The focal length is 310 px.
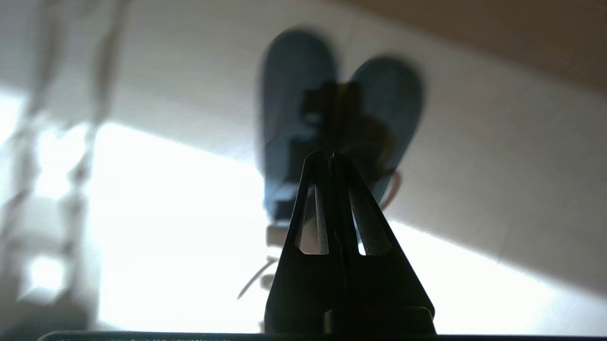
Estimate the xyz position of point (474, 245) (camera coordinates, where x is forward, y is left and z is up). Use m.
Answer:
(0.439, -0.246, -0.107)

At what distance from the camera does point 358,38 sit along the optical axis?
42.7cm

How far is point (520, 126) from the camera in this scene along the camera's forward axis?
0.424 meters

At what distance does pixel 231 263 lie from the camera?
0.458 meters

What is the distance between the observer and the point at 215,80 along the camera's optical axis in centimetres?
44.0

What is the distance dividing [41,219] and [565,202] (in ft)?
2.551

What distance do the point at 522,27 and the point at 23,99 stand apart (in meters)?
0.727

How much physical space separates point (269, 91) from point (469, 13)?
297 mm

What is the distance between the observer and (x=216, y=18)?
17.08 inches

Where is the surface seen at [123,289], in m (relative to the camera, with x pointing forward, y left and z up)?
(0.469, 0.281, -0.184)

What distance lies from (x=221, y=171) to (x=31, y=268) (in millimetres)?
341

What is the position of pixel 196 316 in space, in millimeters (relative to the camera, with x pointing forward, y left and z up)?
(467, 167, -224)

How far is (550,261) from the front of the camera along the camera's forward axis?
1.426 feet

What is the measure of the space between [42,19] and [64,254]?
0.352 m

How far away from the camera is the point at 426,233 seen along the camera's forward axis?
0.441 meters

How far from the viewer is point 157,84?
44.4 centimetres

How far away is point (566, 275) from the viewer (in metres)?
0.435

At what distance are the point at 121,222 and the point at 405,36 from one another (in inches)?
19.63
